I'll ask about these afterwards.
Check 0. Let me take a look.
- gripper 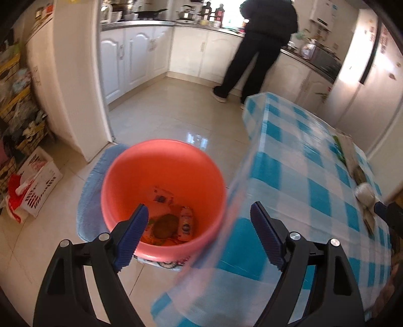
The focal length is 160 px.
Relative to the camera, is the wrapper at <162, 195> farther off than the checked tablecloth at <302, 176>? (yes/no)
Yes.

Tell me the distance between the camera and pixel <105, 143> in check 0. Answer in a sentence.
That's 0.912 meters.

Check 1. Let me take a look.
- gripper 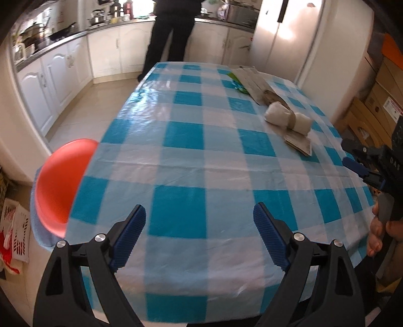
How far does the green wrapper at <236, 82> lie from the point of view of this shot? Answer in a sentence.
The green wrapper at <236, 82> sits about 0.368 meters away.

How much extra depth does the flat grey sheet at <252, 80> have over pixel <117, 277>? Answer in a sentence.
I'd say 0.238 meters.

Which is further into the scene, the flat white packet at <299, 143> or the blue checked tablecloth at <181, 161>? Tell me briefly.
Farther: the flat white packet

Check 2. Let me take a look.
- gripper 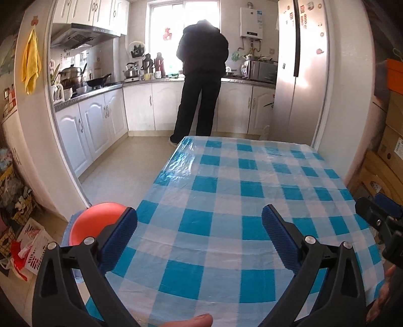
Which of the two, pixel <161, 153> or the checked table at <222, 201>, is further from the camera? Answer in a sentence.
Pixel <161, 153> is more distant.

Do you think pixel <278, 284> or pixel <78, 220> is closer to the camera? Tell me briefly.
Pixel <278, 284>.

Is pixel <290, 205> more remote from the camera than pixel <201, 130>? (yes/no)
No.

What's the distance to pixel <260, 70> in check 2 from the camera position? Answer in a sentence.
That's 1.604 meters.

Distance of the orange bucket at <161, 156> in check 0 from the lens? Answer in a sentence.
I'd say 0.318 meters.

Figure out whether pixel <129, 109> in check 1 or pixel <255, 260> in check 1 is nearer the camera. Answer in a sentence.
Pixel <255, 260> in check 1 is closest.

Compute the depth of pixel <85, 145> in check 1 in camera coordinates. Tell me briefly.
0.293 meters.

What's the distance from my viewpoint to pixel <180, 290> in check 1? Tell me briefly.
Roughly 0.101 meters.

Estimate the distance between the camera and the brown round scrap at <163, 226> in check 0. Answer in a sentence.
It's about 0.375 meters away.

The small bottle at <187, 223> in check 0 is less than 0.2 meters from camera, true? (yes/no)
No.

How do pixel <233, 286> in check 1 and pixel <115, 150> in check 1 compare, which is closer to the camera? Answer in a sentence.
Pixel <233, 286> in check 1 is closer to the camera.

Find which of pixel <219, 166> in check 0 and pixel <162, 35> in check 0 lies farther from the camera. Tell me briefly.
pixel <162, 35> in check 0

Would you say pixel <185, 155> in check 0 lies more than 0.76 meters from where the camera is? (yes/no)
No.

